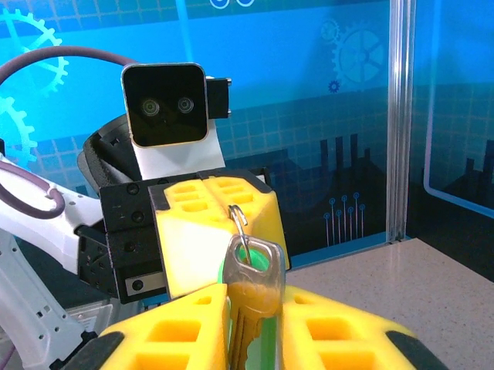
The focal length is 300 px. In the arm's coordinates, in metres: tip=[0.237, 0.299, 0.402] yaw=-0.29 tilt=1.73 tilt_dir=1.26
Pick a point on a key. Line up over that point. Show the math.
Key: at (253, 266)
Going straight down, the gripper lands at: (252, 300)
Gap right in the image: about 0.002 m
Gap up in the image: about -0.006 m (as if seen from straight overhead; perspective puts the point's pixel above the landing spot)
Image right, in the arm's axes = (cos(yaw), sin(yaw)) = (cos(-0.29), sin(-0.29)) = (0.958, -0.286)
Image up, in the arm's axes = (-sin(yaw), cos(yaw)) = (0.286, 0.958)
Move = gap right * image right + gap up * image up = 0.002 * (0.958, -0.286) + (-0.006) * (0.286, 0.958) = (0.000, -0.006) m
Goal = tip + move = (0.237, 0.299) + (0.000, -0.006) = (0.237, 0.293) m
Length of the move = sqrt(0.000^2 + (-0.006)^2) = 0.006 m
Lined up already (within 0.02 m)? 0.006 < 0.02, so yes
